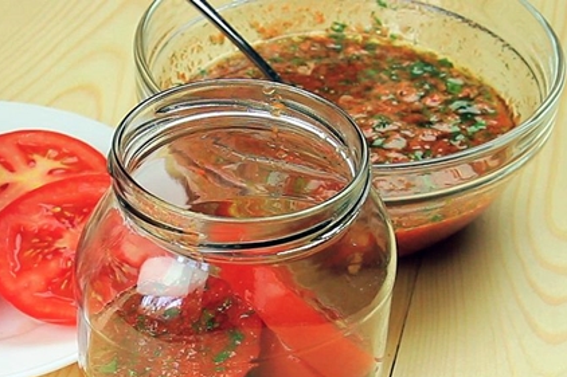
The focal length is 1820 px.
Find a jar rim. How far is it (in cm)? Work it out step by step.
Location: (233, 109)
Edges: (112, 144), (370, 173)
Span in pixels = √((370 − 112)² + (173 − 144)²) = 260 px
Real span ≈ 8.1 cm
Depth = focal length × real span ÷ span in pixels = 1820 × 8.1 ÷ 260 = 56.7 cm
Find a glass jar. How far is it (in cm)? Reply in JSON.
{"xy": [234, 302], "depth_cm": 55.0}
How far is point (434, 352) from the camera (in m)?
0.657
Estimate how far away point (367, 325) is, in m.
0.572
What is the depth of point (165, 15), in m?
0.742
